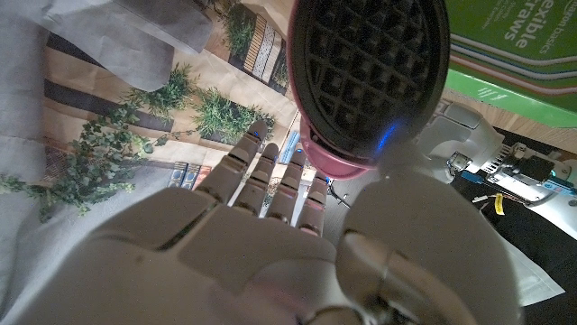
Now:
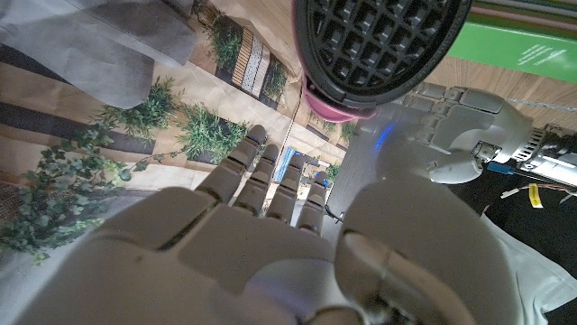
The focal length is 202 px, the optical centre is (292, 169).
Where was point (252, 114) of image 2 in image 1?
[262, 98]
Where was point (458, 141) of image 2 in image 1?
[438, 149]
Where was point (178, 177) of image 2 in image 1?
[192, 152]
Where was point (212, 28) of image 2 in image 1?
[227, 17]
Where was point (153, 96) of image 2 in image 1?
[173, 80]
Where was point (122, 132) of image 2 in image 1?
[146, 111]
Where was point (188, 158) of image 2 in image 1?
[202, 136]
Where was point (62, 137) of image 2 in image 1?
[98, 114]
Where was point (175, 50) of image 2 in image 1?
[192, 38]
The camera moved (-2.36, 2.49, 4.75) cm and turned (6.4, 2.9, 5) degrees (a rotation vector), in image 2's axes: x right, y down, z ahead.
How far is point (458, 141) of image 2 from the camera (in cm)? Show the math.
Match in image 1: (438, 149)
Lens distortion: small
With the camera's turn undone = (438, 149) rotated by (-6.4, -2.9, -5) degrees = (421, 160)
Parallax in x = 421 - 458 = -37 px
Pixels from centre = 421 - 292 = 129 px
Depth = (focal length * move right - pixels from centre * move ahead) / parallax = (202 * (-2.36) - 129 * 4.75) / (-37) = (-476.72 - 612.75) / (-37) = -1089.47 / (-37) = 29.4 cm
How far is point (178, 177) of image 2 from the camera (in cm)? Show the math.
Match in image 1: (192, 152)
Lens distortion: small
With the camera's turn undone = (192, 152) rotated by (-6.4, -2.9, -5) degrees = (179, 184)
Parallax in y = 184 - 177 = 7 px, too small to triangulate
Estimated depth: about 46.6 cm
